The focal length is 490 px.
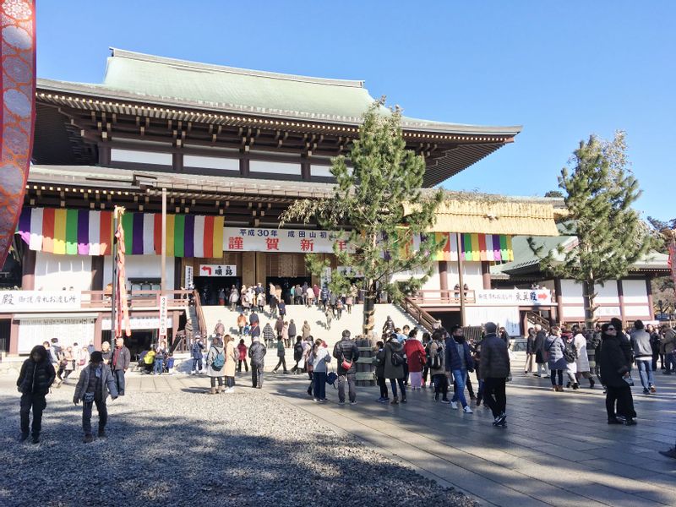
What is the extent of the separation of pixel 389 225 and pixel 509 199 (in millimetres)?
13848

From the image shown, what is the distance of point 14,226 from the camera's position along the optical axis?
3.50 metres

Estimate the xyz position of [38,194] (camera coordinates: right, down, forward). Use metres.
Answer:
(-11.62, -2.28, 18.97)

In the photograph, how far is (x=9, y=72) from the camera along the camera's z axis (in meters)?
3.46

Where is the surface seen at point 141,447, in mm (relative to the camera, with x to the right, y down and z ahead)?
(-2772, 2736, 6898)

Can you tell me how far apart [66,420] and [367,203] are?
29.9 feet

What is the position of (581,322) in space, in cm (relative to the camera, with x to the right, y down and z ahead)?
(1331, 376, 2670)

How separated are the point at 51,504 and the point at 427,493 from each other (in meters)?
3.63

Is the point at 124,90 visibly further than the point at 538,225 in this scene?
No

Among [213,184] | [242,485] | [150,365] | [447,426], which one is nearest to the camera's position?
[242,485]

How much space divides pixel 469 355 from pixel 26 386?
24.7 feet

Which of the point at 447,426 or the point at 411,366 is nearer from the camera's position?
the point at 447,426

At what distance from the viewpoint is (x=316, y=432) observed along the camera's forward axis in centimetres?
767

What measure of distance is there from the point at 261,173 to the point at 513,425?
18759 millimetres

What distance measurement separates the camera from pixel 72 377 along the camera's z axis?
53.5ft

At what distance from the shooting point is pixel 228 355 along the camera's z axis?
12.3 metres

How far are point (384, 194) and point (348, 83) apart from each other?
20.3 meters

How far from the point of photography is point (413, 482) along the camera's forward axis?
16.6 ft

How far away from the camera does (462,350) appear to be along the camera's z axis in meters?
9.38

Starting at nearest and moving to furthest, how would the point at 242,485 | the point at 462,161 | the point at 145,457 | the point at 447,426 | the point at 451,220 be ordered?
the point at 242,485
the point at 145,457
the point at 447,426
the point at 451,220
the point at 462,161

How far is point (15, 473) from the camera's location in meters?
5.81

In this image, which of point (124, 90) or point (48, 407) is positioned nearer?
point (48, 407)

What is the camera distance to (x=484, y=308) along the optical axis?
24.6 metres
